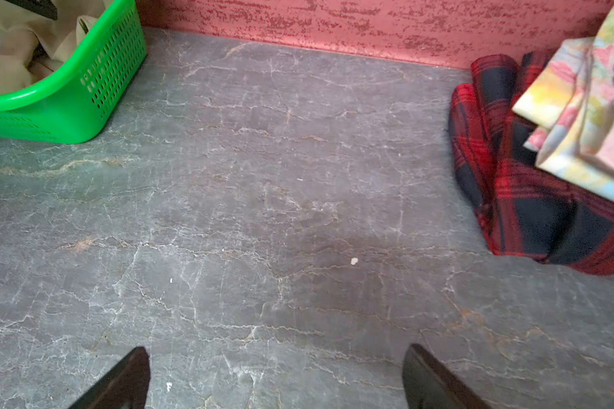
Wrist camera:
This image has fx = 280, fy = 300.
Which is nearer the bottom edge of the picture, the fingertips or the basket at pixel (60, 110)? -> The fingertips are closer to the bottom edge than the basket at pixel (60, 110).
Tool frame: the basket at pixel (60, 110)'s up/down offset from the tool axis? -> Roughly 1.6 inches up.
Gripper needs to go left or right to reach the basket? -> That's left.
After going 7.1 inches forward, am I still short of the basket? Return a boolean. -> true
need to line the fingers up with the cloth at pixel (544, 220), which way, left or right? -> For the cloth at pixel (544, 220), it's right.
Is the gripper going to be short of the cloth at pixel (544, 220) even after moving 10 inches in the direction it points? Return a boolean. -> false
